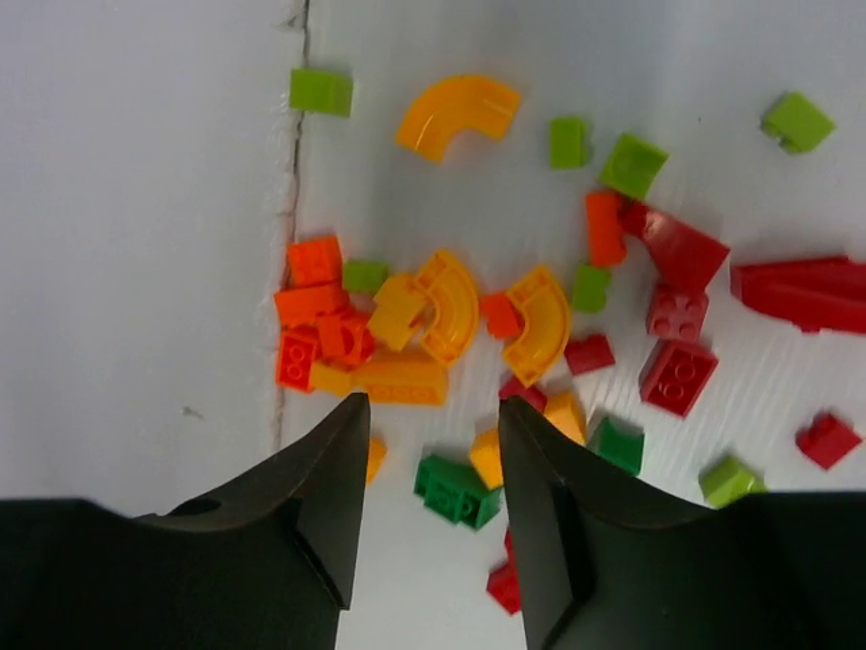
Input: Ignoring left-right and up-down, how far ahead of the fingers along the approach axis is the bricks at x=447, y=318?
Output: 5.0 centimetres
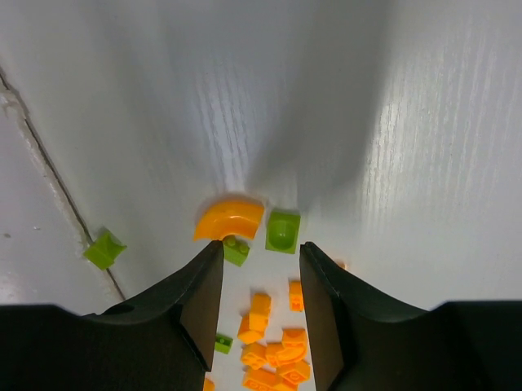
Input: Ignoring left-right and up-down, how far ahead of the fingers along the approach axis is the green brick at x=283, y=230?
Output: 1.4 centimetres
